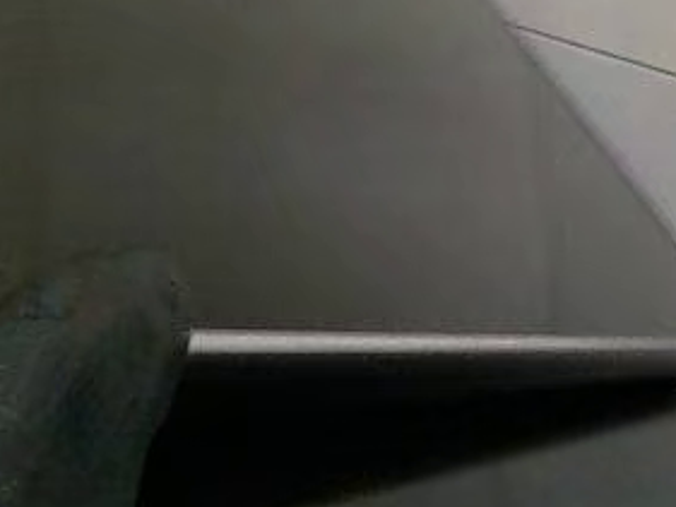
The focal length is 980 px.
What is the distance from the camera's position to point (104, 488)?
79mm

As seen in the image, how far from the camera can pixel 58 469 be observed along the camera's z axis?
2.79 inches

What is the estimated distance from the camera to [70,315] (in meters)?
0.081

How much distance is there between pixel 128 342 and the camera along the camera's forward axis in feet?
0.279

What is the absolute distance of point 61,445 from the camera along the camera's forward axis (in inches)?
2.81
